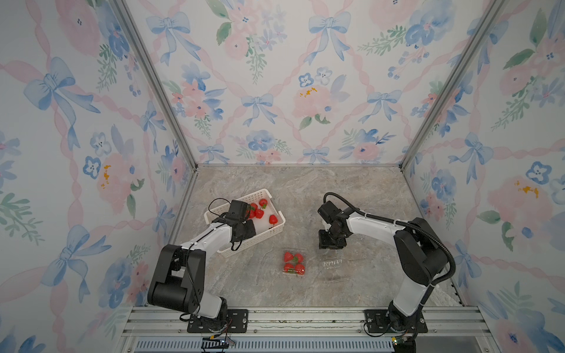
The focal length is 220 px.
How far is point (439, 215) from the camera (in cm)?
98.8
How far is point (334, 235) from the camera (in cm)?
78.8
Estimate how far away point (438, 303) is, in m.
0.80
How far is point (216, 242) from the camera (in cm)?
57.0
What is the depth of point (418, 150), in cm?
114.5
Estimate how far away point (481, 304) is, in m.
0.77
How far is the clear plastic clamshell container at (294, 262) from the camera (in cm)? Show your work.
Physical span ≈ 9.8 cm
Endpoints: (282, 262), (306, 262)
Apparent span = 306 − 282 = 24 px
Depth = focal length × physical span / apparent span = 220 × 9.8 / 24 = 89.8 cm
